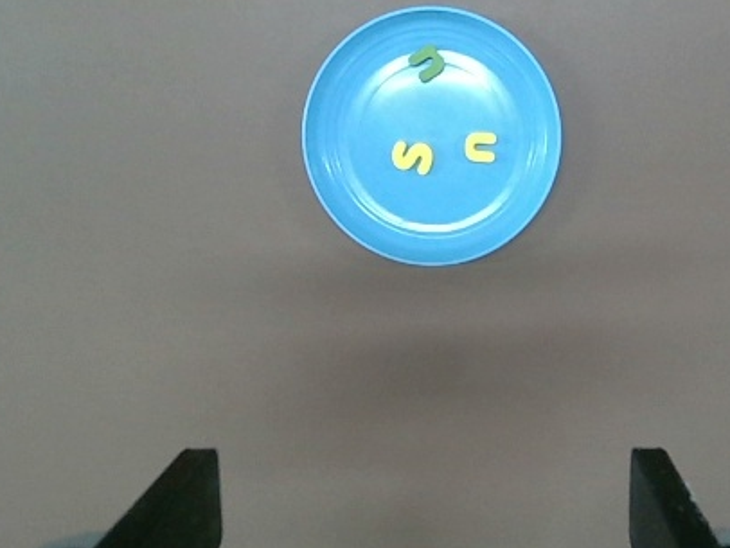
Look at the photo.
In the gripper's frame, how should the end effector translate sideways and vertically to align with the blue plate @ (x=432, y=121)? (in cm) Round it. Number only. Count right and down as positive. (-2, -9)
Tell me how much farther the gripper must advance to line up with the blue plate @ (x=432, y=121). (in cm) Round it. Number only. 39
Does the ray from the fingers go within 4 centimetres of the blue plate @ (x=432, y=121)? no
